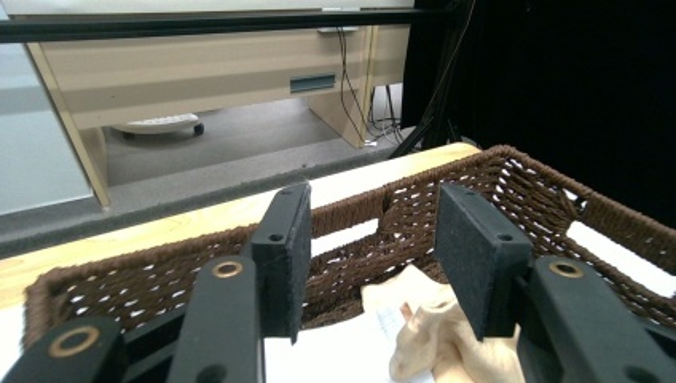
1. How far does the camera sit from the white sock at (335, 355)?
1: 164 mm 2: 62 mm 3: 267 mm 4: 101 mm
3
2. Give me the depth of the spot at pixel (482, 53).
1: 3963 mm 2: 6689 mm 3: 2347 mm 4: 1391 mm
4
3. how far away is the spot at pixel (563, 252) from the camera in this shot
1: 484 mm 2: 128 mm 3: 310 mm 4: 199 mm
3
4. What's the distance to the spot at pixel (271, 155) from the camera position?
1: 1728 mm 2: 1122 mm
1
